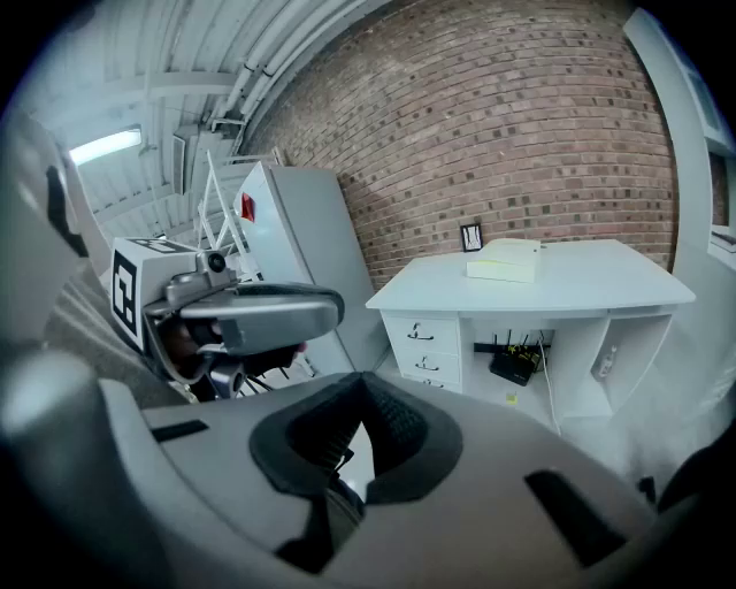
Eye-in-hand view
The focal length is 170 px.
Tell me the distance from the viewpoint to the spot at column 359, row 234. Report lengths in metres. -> about 1.498 metres
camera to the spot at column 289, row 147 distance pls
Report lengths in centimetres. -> about 144.1 centimetres
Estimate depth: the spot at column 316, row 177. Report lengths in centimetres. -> about 117.6 centimetres
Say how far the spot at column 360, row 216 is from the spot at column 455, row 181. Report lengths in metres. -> about 0.796 metres
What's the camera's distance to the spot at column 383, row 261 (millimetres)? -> about 1493 millimetres
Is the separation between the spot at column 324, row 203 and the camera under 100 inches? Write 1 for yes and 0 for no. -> 1
